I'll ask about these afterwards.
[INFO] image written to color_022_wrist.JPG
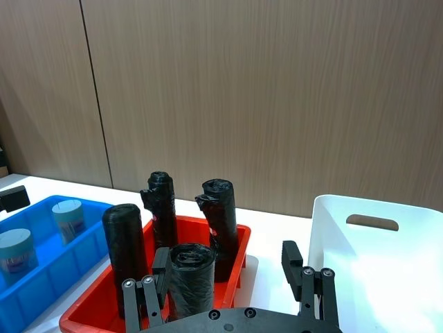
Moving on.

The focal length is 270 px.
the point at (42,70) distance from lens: 69 cm
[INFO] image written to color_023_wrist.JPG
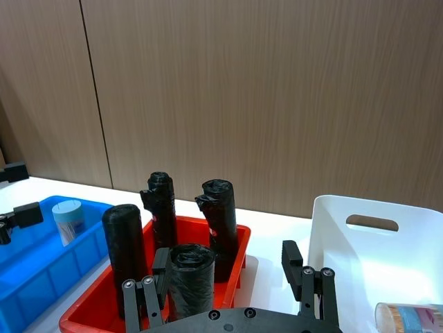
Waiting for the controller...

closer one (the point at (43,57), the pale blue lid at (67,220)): the pale blue lid at (67,220)
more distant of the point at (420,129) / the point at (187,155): the point at (187,155)
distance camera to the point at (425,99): 47 cm
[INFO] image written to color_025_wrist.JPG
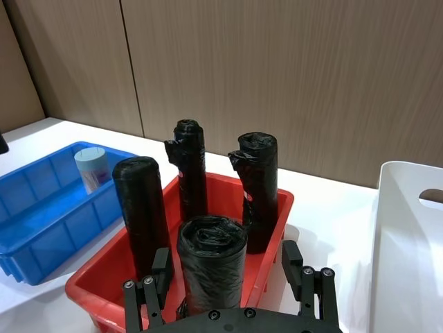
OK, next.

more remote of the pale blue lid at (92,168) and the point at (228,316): the pale blue lid at (92,168)
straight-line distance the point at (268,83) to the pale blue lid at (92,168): 34 cm
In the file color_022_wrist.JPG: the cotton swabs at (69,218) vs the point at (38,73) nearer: the cotton swabs at (69,218)
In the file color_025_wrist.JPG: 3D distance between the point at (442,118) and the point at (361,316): 32 cm
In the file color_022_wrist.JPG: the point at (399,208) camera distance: 43 cm
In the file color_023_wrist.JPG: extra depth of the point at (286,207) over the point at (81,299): 31 cm
